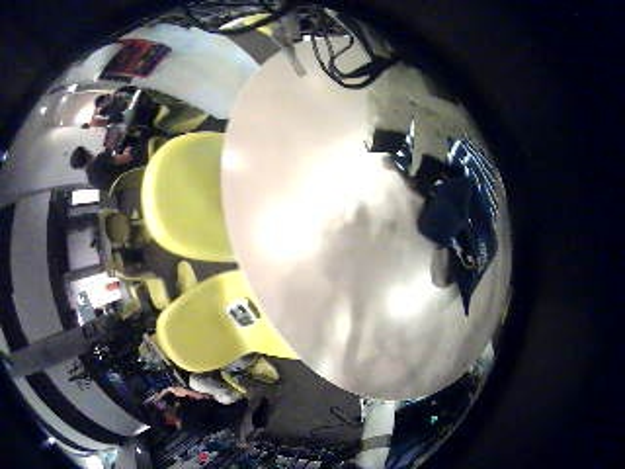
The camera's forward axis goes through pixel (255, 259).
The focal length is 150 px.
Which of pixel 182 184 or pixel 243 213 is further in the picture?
pixel 182 184

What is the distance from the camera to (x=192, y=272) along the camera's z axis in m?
1.665

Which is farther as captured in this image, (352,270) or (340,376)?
(340,376)

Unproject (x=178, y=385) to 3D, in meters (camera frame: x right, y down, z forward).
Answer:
(-0.742, 1.242, 1.044)

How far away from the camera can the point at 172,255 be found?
196.0cm

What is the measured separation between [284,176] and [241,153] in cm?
10.6

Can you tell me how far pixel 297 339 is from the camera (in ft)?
0.829

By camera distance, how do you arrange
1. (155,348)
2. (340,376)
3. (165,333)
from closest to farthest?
(340,376), (165,333), (155,348)

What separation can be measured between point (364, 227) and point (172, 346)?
777 millimetres

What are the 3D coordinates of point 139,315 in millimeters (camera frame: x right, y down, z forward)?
(-2606, 1265, 2670)

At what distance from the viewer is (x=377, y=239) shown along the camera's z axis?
16.0 cm

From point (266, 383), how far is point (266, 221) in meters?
1.811

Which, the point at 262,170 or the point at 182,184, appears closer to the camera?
the point at 262,170

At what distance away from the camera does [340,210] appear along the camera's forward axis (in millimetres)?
180

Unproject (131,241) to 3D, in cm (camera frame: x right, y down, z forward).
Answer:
(-196.0, -30.4, 190.7)

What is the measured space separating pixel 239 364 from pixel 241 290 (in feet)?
2.639

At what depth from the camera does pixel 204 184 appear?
0.399 m

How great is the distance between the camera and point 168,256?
203.8 cm

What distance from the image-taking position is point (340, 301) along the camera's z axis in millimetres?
202

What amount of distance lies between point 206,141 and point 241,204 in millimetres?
324

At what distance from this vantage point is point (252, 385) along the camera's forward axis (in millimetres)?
1303

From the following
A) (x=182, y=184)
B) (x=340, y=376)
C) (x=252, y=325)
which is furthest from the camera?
(x=252, y=325)

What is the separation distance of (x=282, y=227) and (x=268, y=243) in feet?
0.119
